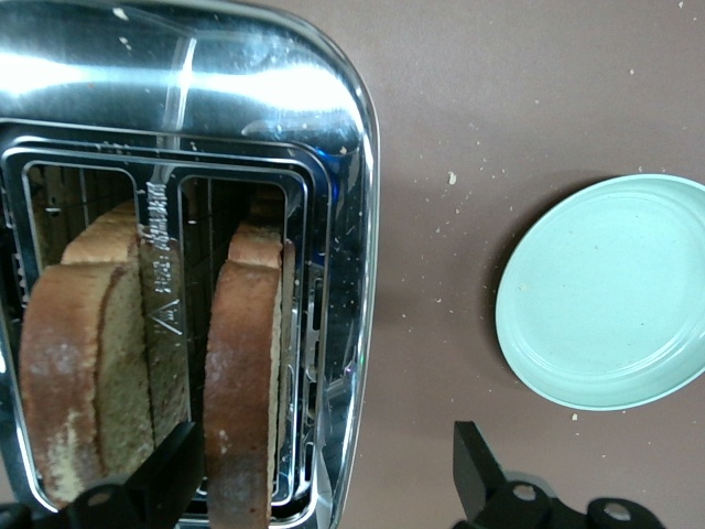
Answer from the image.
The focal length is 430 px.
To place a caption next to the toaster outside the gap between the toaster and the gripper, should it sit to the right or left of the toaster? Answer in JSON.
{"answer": "left"}

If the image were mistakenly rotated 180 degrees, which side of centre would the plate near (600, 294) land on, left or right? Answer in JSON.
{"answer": "left"}

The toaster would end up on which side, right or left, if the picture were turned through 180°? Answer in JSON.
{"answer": "right"}

